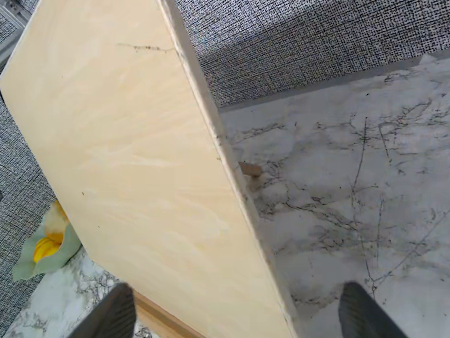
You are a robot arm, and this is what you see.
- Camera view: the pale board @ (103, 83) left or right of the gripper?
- Going by the photo, left.
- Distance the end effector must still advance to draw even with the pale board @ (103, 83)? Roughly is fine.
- About 13 centimetres along the axis.
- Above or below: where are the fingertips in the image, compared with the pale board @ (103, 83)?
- The fingertips appear below the pale board @ (103, 83) in the image.
